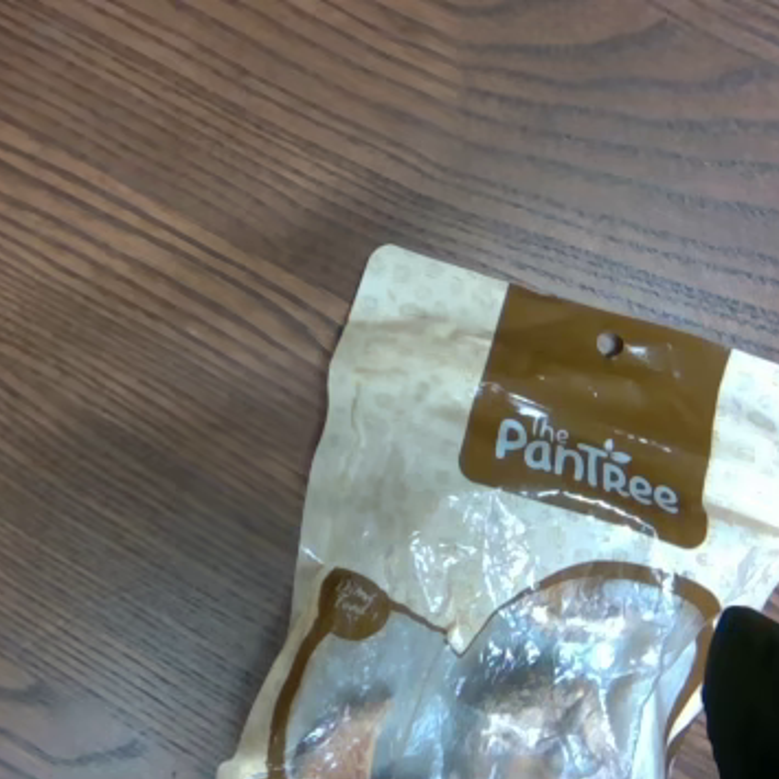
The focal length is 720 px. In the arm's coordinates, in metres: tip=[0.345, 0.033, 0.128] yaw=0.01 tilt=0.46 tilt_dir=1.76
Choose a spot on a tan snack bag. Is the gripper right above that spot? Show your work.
Tan snack bag: at (586, 472)
Going straight down, the gripper lands at: (347, 508)
Offset right in the image ≈ 0.066 m
Offset up in the image ≈ 0.013 m
Image right, in the arm's axes = (cos(yaw), sin(yaw)) = (cos(0.01), sin(0.01)) = (1.000, 0.010)
Image up, in the arm's axes = (-sin(yaw), cos(yaw)) = (-0.010, 1.000)
Move = offset right · image right + offset up · image up = 0.066 · (1.000, 0.010) + 0.013 · (-0.010, 1.000) = (0.066, 0.014) m
Target = tip + move = (0.345, 0.033) + (0.066, 0.014) = (0.411, 0.047) m
Distance to move = √(0.066² + 0.014²) = 0.067 m
Lined up (within 0.02 m)? 0.067 ≥ 0.02, so no
